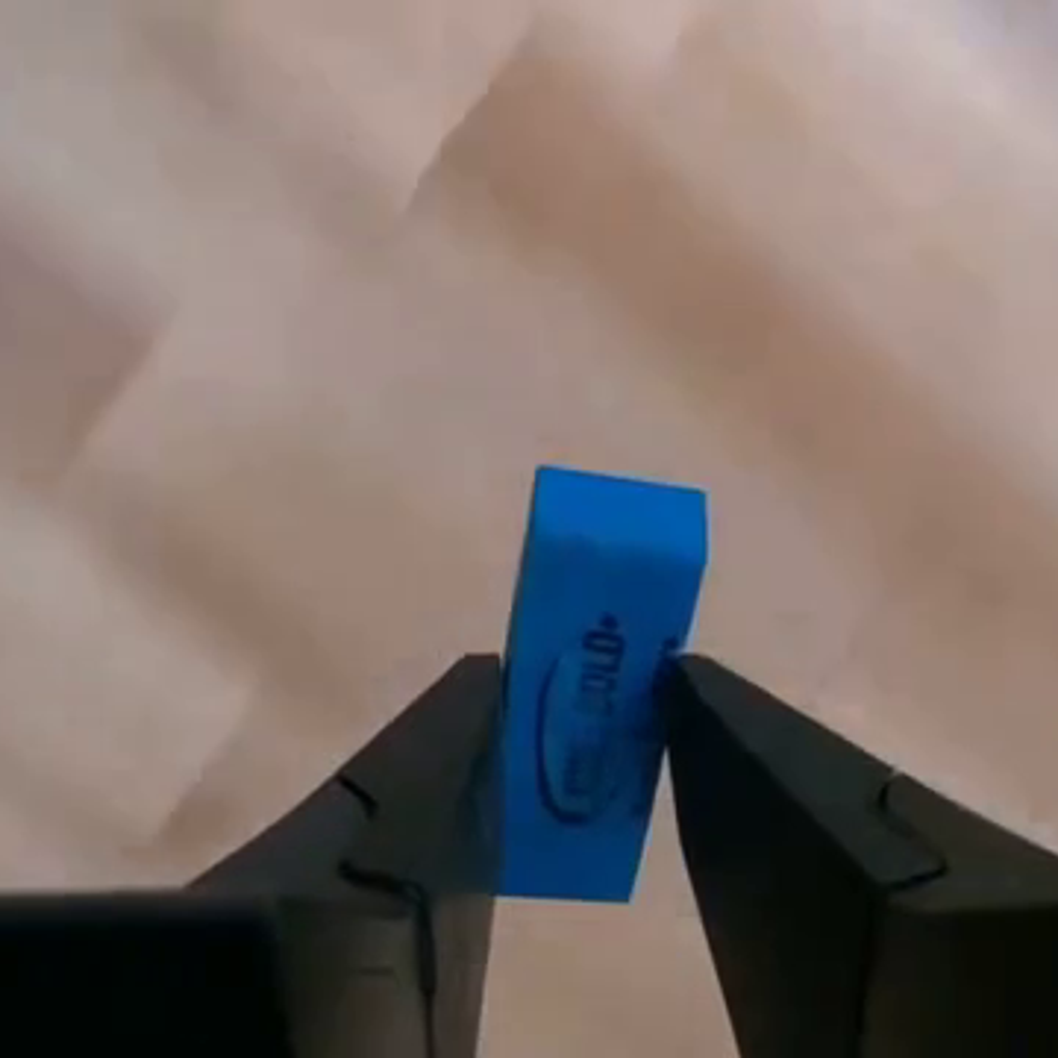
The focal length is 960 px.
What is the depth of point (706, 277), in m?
0.17
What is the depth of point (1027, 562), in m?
0.19
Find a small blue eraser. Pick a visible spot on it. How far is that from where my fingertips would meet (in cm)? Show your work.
Where the fingertips would meet: at (600, 697), depth ≈ 10.9 cm
Small blue eraser: at (609, 677), depth ≈ 10.4 cm
Ahead = object depth − fingertip depth = 10.4 − 10.9 = -0.5 cm
Right of the fingertips ≈ 0.1 cm
Down from the fingertips ≈ -0.3 cm
Distance = √(ahead² + right² + down²) = √((-0.5)² + 0.1² + (-0.3)²) = 0.6 cm
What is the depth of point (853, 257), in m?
0.18
